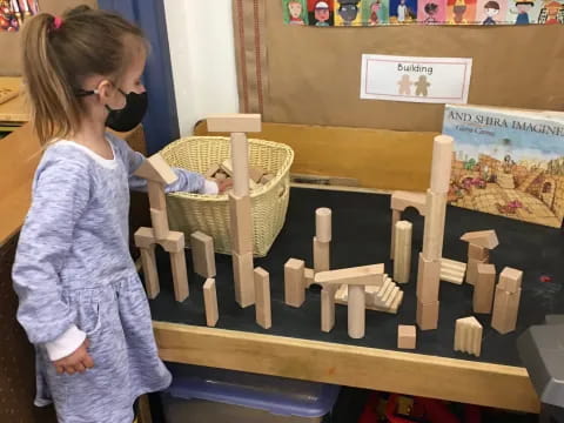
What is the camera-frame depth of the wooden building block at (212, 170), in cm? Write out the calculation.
Opposite edges: (219, 163), (206, 177)
Physical size across the view ≈ 3.8 cm
Size in the image = √((219 - 206)² + (177 - 163)²) = 19 px
Focal length ≈ 650 px
Distance from the camera = focal length · physical size / size in the image = 650 · 3.8 / 19 = 130.0 cm
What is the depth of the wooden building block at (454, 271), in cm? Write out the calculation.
Opposite edges: (440, 268), (465, 274)
Physical size across the view ≈ 4.5 cm
Size in the image = √((465 - 440)² + (274 - 268)²) = 26 px
Distance from the camera = focal length · physical size / size in the image = 650 · 4.5 / 26 = 112.5 cm
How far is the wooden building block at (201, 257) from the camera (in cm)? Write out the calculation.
Opposite edges: (200, 231), (205, 278)
Physical size across the view ≈ 8.3 cm
Size in the image = √((205 - 200)² + (278 - 231)²) = 47 px
Distance from the camera = focal length · physical size / size in the image = 650 · 8.3 / 47 = 114.8 cm
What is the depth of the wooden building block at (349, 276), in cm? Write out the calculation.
Opposite edges: (315, 274), (384, 274)
Physical size across the view ≈ 9.9 cm
Size in the image = 384 - 315 = 69 px
Distance from the camera = focal length · physical size / size in the image = 650 · 9.9 / 69 = 93.3 cm
